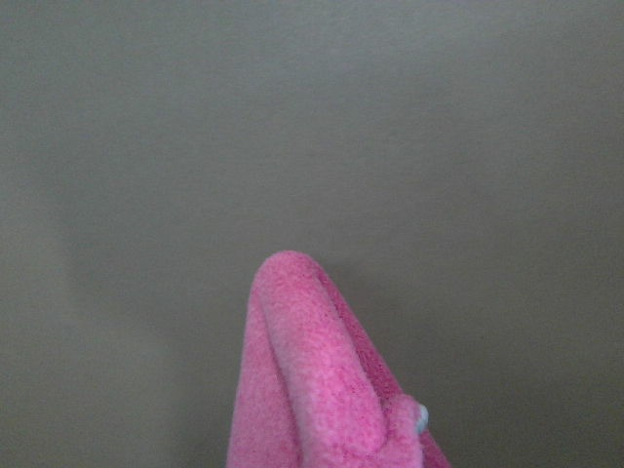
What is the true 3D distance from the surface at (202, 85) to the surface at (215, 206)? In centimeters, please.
~5.2 cm.
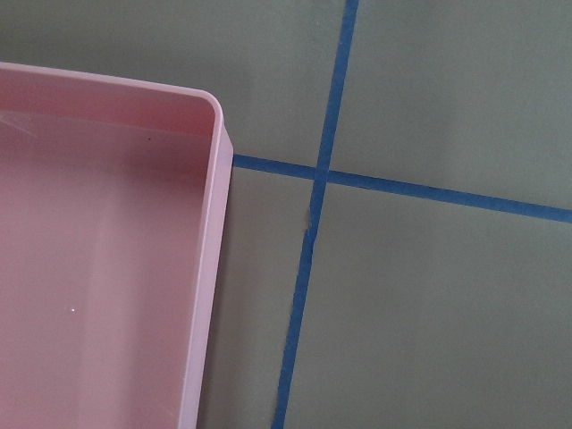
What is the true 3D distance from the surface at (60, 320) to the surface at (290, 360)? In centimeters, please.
~19.1 cm.
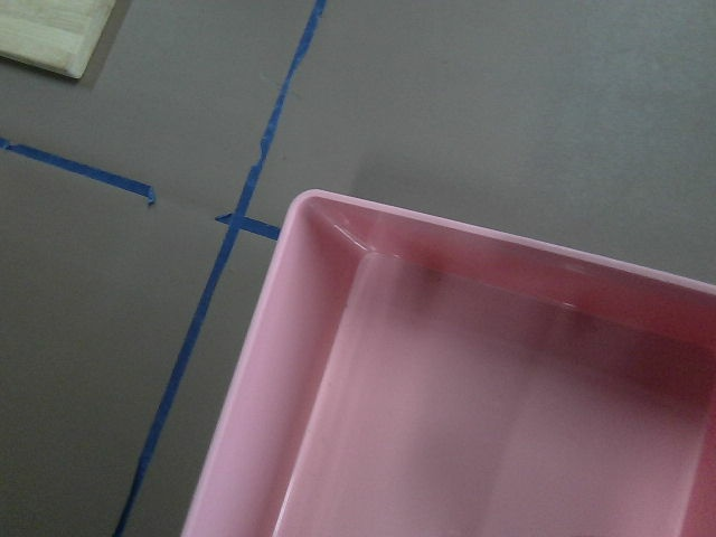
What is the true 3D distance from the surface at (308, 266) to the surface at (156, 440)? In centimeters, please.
~19.9 cm.
